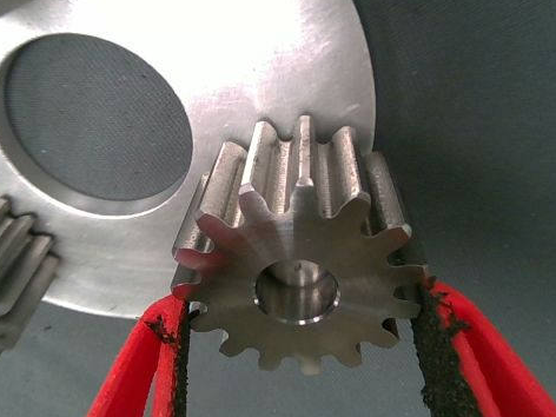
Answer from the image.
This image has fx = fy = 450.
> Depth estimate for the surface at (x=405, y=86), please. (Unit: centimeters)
Close to 10.3 cm.
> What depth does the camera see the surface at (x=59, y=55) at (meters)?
Approximately 0.100 m.
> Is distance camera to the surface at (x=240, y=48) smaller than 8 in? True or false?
true
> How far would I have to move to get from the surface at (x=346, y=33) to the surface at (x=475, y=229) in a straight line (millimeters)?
Estimated: 70 mm.
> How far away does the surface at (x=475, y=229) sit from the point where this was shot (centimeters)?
The surface at (x=475, y=229) sits about 12.9 cm away.
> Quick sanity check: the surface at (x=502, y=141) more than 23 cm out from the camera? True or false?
false
